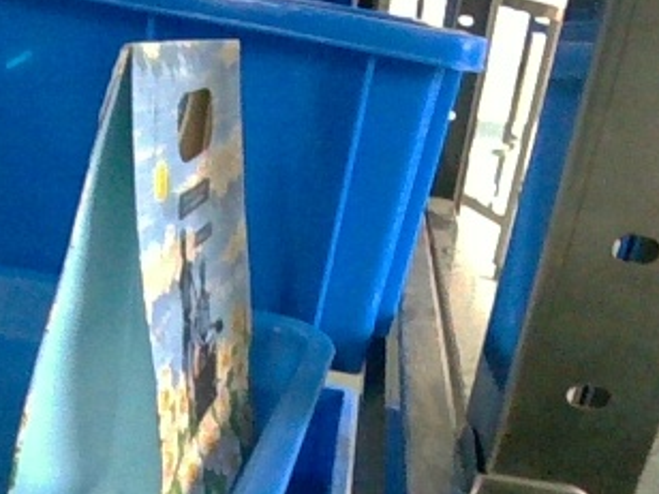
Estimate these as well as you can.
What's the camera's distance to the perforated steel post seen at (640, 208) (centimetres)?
25 cm

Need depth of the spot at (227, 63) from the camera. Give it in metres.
0.30 m

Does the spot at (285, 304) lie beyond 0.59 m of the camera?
no

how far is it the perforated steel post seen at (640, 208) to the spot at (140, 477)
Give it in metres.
0.16 m

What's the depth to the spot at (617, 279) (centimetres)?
25 cm

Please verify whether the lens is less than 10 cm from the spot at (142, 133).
no

